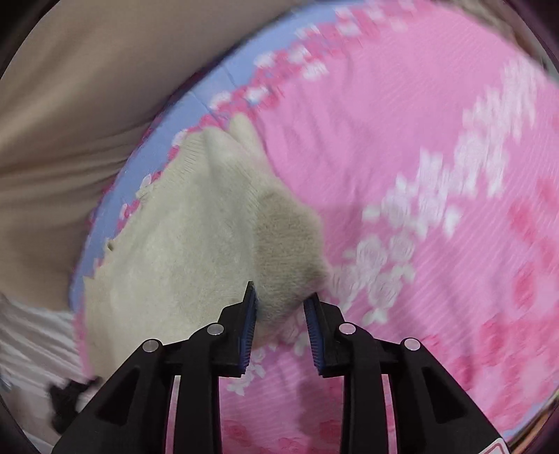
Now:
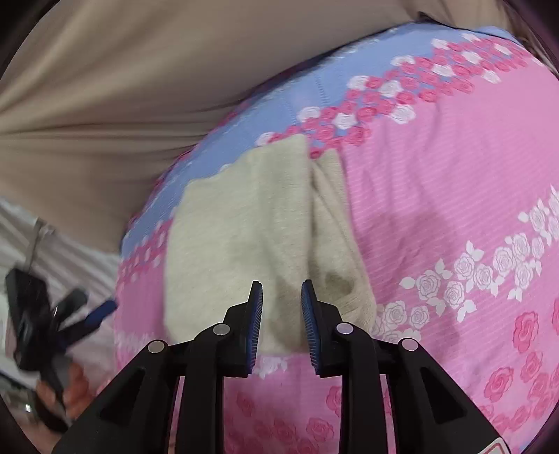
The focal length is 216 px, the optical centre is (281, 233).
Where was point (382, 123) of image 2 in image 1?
[294, 83]
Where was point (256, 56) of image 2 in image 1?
[164, 63]
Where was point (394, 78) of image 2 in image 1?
[301, 46]
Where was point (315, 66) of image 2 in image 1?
[222, 59]
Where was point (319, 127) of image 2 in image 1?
[231, 107]
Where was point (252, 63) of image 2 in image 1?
[162, 71]
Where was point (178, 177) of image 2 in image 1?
[104, 207]
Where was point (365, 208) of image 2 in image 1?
[294, 159]
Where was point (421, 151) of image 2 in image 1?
[340, 93]
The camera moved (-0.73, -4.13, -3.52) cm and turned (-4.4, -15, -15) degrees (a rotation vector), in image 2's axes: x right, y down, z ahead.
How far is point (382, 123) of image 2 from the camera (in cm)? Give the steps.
Same point in image 1: (294, 83)
Lens distortion: too large to triangulate
Estimated depth ≈ 20.9 cm
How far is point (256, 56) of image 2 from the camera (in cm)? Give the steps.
Same point in image 1: (164, 63)
Lens distortion: too large to triangulate
Estimated depth ≈ 32.5 cm
